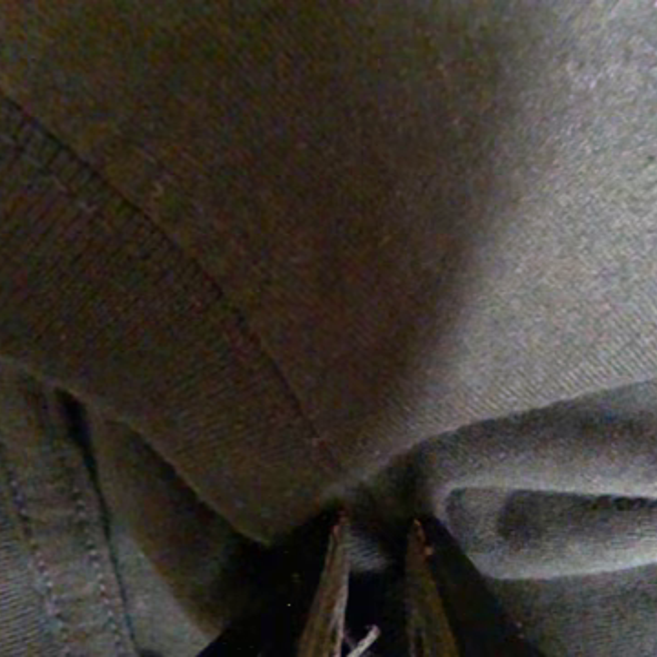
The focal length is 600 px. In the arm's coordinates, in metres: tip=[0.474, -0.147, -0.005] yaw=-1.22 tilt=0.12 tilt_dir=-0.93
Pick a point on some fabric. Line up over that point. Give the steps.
Fabric: at (493, 267)
Going straight down, the gripper lands at: (372, 534)
Error right in the image ≈ 0.016 m
Error up in the image ≈ 0.045 m
Image right, in the arm's axes = (cos(yaw), sin(yaw)) = (cos(-1.22), sin(-1.22)) = (0.344, -0.939)
Image up, in the arm's axes = (-sin(yaw), cos(yaw)) = (0.939, 0.344)
Move = error right · image right + error up · image up = 0.016 · (0.344, -0.939) + 0.045 · (0.939, 0.344) = (0.048, 0.000) m
Target = tip + move = (0.474, -0.147) + (0.048, 0.000) = (0.522, -0.147) m
Distance to move = √(0.048² + 0.000²) = 0.048 m
Lined up to begin with (within 0.02 m)? 0.048 ≥ 0.02, so no
